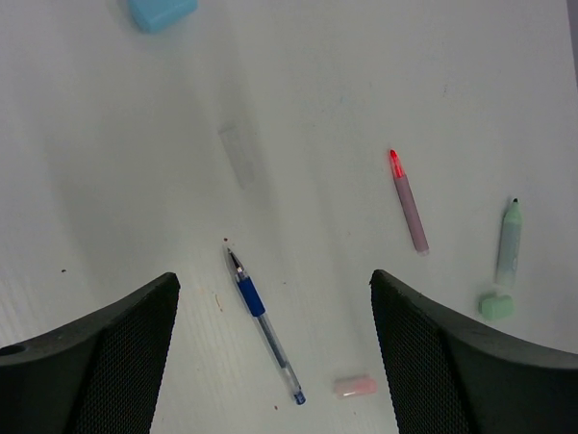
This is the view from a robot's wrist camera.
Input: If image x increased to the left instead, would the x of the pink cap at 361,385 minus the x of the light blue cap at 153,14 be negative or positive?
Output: negative
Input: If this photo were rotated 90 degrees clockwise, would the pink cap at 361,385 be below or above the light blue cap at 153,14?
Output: below
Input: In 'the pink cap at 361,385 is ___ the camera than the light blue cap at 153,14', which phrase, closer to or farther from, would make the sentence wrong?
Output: closer to
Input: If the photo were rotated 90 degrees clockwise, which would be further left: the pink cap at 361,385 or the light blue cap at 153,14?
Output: the pink cap
